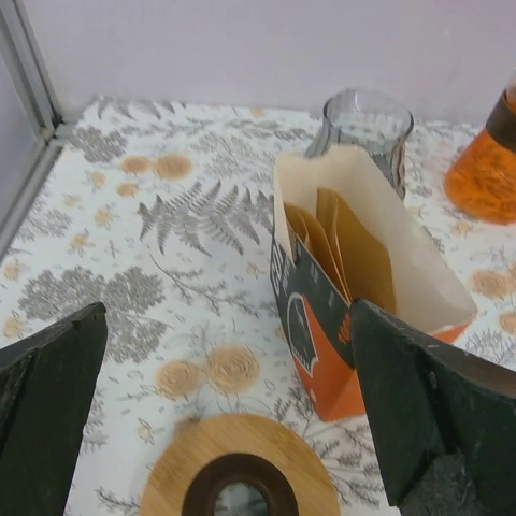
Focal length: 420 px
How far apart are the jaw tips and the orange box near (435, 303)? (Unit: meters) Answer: 0.13 m
